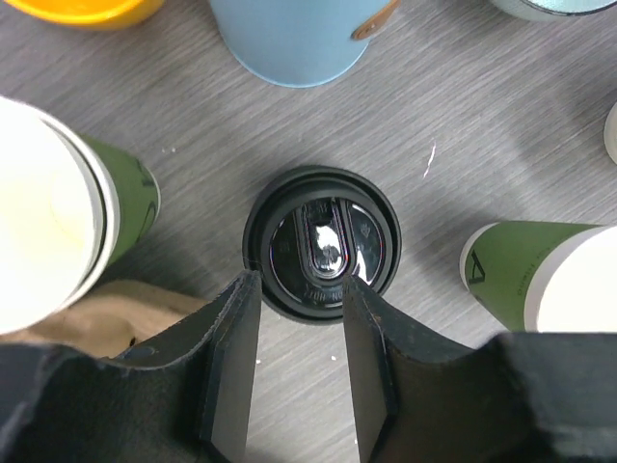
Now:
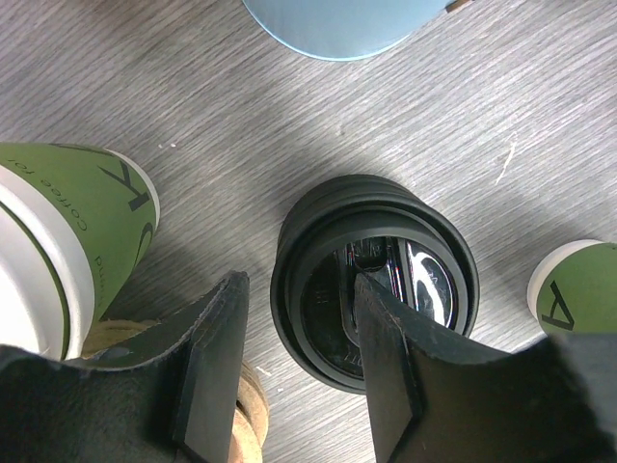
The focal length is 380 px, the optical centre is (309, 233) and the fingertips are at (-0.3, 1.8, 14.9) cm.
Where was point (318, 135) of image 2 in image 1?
[284, 142]
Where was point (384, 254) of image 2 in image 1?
[329, 210]
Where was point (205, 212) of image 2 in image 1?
[197, 203]
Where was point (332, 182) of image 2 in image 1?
[293, 170]
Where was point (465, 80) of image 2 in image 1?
[391, 101]
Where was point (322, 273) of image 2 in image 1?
[283, 228]
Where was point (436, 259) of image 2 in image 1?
[368, 214]
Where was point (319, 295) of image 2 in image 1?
[282, 246]
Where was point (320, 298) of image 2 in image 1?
[283, 248]
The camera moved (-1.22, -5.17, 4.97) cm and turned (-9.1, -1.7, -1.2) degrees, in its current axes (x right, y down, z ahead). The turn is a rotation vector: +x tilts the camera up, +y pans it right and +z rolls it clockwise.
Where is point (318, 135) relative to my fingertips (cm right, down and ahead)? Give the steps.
Match in image 1: (284, 142)
Lens distortion: small
Without the rotation = (284, 142) rotated by (9.1, 1.7, 1.2) degrees = (297, 75)
Disparity in y = 75 - 135 = -60 px
Pixels from centre = 75 - 233 = -158 px
Depth = (focal length * move down - pixels from centre * move ahead) / disparity = (380 * (-5.17) - (-158) * 4.97) / (-60) = (-1964.6 - (-785.26)) / (-60) = -1179.34 / (-60) = 19.7 cm
Right of the camera = (x - centre x) * depth / focal length = (318 - 309) * 19.7 / 380 = 0.5 cm
Down from the camera = (y - centre y) * depth / focal length = (135 - 233) * 19.7 / 380 = -5.1 cm
Offset = (right, down, depth) - fingertips = (0.5, -5.1, 19.7) - (-0.3, 1.8, 14.9) = (0.8, -6.9, 4.8) cm
Is that point where the fingertips would close? no
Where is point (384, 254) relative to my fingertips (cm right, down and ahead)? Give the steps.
Match in image 1: (329, 210)
Lens distortion: small
Without the rotation = (329, 210) rotated by (9.1, 1.7, 1.2) degrees = (342, 149)
Disparity in y = 149 - 254 = -105 px
Pixels from centre = 149 - 233 = -84 px
Depth = (focal length * move down - pixels from centre * move ahead) / disparity = (380 * (-5.17) - (-84) * 4.97) / (-105) = (-1964.6 - (-417.48)) / (-105) = -1547.12 / (-105) = 14.7 cm
Right of the camera = (x - centre x) * depth / focal length = (384 - 309) * 14.7 / 380 = 2.9 cm
Down from the camera = (y - centre y) * depth / focal length = (254 - 233) * 14.7 / 380 = 0.8 cm
Offset = (right, down, depth) - fingertips = (2.9, 0.8, 14.7) - (-0.3, 1.8, 14.9) = (3.2, -1.0, -0.2) cm
Is that point where the fingertips would close? maybe
